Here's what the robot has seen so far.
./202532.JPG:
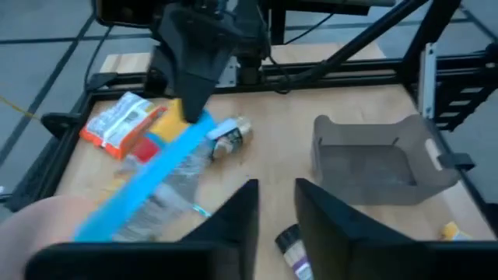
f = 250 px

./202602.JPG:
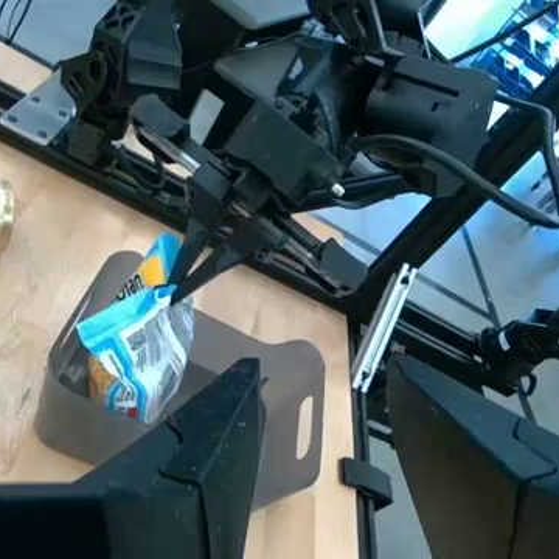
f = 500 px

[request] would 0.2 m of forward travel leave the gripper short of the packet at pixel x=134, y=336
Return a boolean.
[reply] false
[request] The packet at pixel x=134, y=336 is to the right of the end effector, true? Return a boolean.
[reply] false
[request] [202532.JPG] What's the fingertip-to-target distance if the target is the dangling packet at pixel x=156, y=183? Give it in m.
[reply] approx. 0.095 m
